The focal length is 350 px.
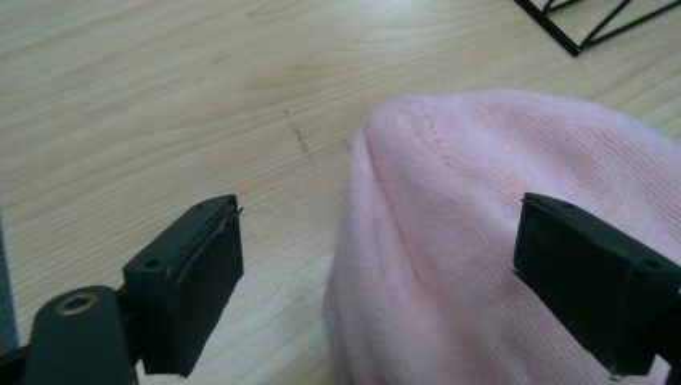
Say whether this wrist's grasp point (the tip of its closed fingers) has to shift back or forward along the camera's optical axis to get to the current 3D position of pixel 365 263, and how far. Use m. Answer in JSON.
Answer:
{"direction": "forward", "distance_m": 0.030}

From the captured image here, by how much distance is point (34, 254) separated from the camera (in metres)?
0.163

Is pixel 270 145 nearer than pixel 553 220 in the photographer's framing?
No

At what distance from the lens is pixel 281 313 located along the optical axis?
0.487 ft

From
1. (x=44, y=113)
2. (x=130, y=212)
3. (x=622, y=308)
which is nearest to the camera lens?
(x=622, y=308)

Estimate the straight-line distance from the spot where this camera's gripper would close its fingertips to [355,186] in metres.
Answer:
0.055

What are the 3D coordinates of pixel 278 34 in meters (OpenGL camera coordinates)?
(-0.037, 0.097, -0.213)

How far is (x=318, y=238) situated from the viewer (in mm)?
161

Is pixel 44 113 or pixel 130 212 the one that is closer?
pixel 130 212

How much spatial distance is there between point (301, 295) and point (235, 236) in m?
0.066

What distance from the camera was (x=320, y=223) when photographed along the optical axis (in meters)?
0.164

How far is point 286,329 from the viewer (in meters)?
0.146

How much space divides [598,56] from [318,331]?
21.4 centimetres

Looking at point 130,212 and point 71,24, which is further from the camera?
point 71,24

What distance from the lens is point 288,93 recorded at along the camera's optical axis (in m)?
0.195

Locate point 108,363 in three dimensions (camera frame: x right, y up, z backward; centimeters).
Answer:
(-3.2, -2.4, -4.8)

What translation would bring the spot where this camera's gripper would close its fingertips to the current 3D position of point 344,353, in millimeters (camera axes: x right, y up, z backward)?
(-9, -60, -29)

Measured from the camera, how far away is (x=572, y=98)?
6.86 inches

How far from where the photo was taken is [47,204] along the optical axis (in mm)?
173

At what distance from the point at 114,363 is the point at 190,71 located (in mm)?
192

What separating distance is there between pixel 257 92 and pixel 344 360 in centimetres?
14.5

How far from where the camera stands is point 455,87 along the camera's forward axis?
0.192 m

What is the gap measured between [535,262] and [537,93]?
12.2 centimetres

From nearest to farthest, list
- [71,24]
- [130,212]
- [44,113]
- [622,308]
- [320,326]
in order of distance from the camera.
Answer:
[622,308], [320,326], [130,212], [44,113], [71,24]

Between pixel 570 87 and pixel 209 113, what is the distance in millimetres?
200

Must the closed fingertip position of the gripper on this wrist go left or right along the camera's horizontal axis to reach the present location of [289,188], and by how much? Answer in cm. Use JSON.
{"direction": "left", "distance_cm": 3.5}

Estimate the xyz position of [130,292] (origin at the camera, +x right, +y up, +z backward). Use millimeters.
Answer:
(-38, -19, -63)
